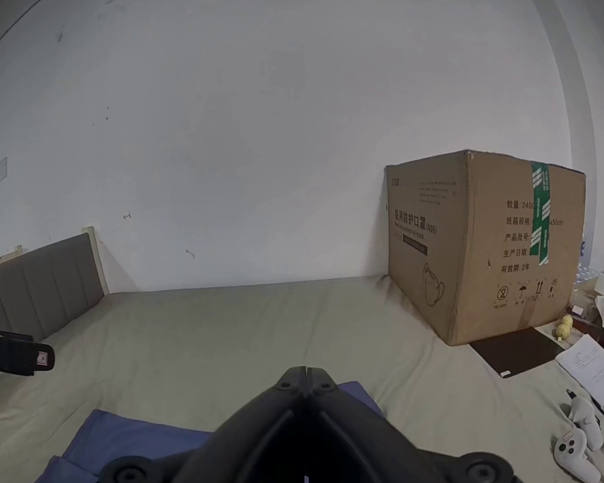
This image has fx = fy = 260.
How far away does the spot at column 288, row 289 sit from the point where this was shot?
~104.8 cm
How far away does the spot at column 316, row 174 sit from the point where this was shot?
~108.3 cm
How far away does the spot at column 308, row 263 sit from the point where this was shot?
~115.8 cm
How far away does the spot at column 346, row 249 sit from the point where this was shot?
~114.9 cm
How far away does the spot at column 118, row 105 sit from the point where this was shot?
~98.5 cm
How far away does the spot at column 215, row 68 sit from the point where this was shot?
~97.4 cm
